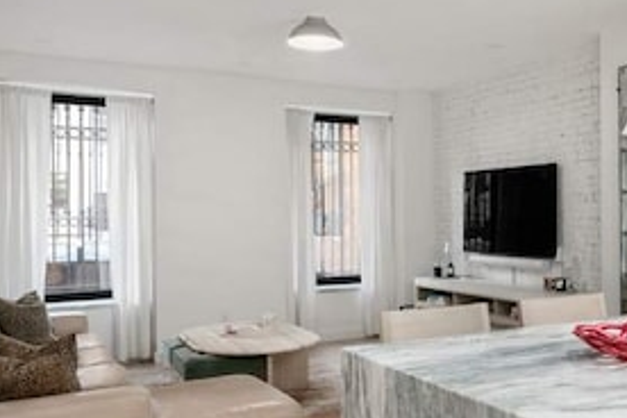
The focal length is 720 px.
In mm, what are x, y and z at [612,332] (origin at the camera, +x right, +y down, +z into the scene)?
(853, 355, 1920)

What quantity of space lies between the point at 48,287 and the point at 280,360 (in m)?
2.44

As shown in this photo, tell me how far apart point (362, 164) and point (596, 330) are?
560 centimetres

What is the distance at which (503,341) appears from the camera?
6.96ft

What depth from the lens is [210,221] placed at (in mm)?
6771

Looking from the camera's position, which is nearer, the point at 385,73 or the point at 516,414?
the point at 516,414

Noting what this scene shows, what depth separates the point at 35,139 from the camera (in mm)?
6387

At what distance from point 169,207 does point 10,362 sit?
345cm

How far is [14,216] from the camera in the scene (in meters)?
6.28

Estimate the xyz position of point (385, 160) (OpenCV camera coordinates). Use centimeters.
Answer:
(77, -50, 744)

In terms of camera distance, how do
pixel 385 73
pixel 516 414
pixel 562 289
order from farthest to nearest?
pixel 385 73 > pixel 562 289 > pixel 516 414

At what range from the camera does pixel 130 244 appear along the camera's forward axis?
655 cm

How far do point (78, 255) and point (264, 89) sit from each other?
2.17m

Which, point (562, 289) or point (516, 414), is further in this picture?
point (562, 289)

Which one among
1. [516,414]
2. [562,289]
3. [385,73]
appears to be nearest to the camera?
[516,414]

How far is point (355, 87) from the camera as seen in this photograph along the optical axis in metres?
7.27

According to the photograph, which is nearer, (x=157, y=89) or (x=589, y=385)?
(x=589, y=385)

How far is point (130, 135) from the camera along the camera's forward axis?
21.6 feet

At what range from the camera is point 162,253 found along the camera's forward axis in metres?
6.62

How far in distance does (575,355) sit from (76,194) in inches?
213

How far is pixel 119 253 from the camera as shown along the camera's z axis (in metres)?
6.56

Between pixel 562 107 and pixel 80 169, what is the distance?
4.12m

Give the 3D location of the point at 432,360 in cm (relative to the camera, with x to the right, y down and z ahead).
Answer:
(33, 41, 191)
